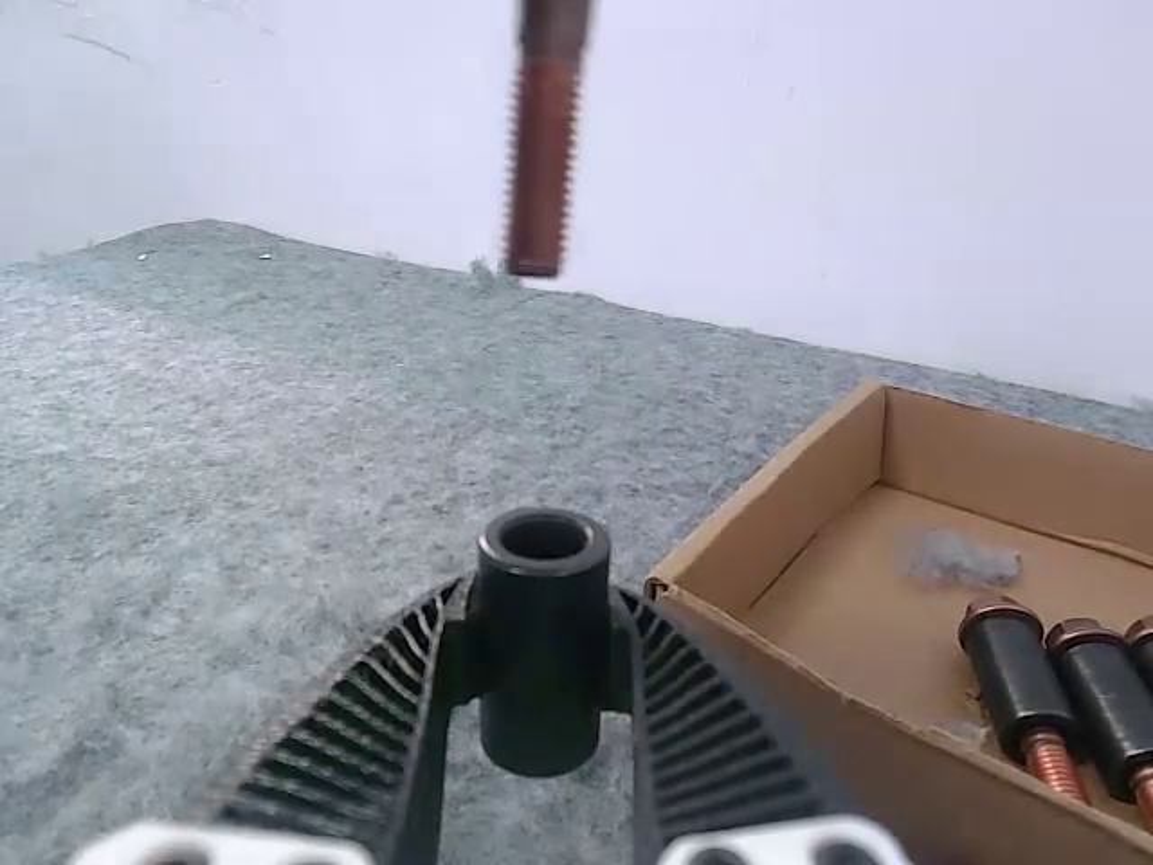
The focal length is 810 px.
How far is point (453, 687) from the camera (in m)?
0.109
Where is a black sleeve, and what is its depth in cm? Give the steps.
Position in the image: (543, 669)
Endpoints: (538, 509), (538, 777)
Span in pixels = 777 - 509 = 268 px
Real span ≈ 3.8 cm
Depth = focal length × real span / span in pixels = 810 × 3.8 / 268 = 11.5 cm
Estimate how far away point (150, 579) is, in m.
0.250
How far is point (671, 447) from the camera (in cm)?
33.5
